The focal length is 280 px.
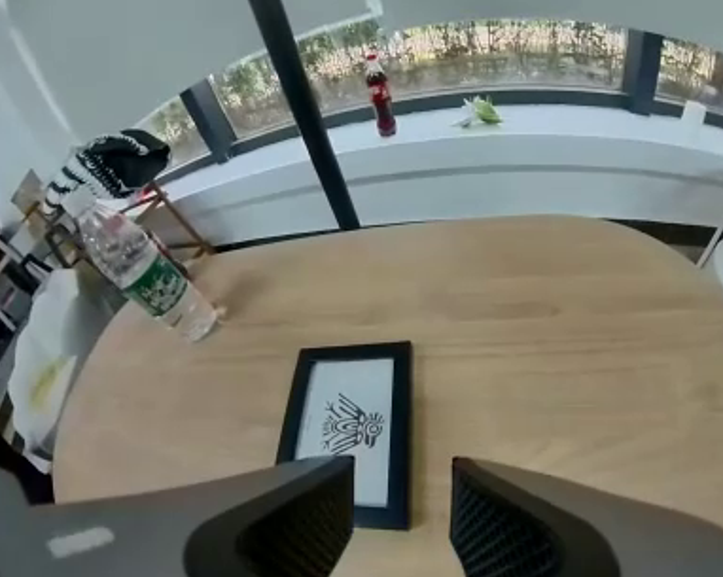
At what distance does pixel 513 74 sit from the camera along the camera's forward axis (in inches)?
32.50

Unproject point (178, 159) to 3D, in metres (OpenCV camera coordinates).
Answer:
(-1.048, -0.738, 1.467)

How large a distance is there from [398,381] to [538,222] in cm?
26.2

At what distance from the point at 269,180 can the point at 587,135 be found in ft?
3.373

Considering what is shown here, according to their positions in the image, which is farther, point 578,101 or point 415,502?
point 578,101

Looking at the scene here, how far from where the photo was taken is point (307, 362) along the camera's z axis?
0.274 m

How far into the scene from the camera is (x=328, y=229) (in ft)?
3.795

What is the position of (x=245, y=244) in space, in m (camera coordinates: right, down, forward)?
(-0.559, -0.212, 1.350)

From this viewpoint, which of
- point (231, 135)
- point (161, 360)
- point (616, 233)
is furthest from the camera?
point (231, 135)

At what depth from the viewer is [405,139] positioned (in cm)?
80.6

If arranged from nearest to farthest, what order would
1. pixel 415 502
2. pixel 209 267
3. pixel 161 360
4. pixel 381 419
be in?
pixel 415 502, pixel 381 419, pixel 161 360, pixel 209 267

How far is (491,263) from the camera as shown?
292 mm

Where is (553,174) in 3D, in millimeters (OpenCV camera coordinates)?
(560, -356, 713)

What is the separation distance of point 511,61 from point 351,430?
4.008ft

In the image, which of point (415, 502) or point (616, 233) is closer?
point (415, 502)

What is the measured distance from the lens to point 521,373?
206 mm

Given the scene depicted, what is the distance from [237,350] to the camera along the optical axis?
32.7cm

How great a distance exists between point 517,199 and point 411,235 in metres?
0.668

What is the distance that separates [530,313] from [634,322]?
10.5cm

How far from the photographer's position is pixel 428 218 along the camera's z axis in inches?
38.91

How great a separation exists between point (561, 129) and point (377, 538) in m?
0.967

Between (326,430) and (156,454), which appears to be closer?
(326,430)

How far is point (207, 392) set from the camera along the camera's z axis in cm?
30.2
